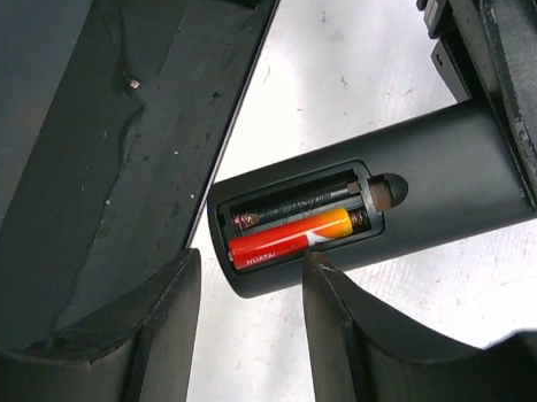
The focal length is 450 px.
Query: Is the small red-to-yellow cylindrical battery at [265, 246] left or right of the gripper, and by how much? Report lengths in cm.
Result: 0.5 cm right
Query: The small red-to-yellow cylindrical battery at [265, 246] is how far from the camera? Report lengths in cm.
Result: roughly 15.7 cm
